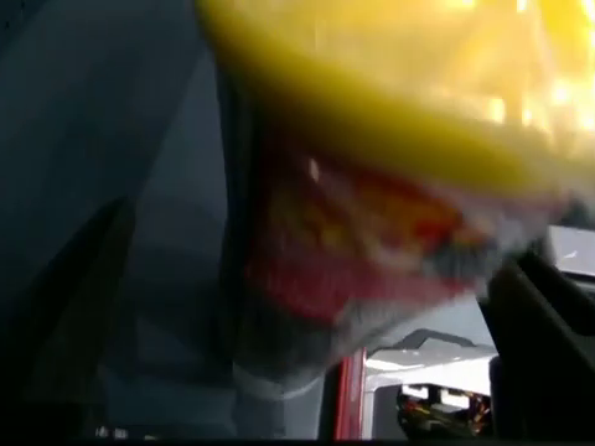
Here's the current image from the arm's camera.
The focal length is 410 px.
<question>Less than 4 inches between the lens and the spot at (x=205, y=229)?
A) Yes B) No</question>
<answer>B) No</answer>
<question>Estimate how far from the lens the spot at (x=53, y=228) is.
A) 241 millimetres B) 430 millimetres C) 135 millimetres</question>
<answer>A) 241 millimetres</answer>
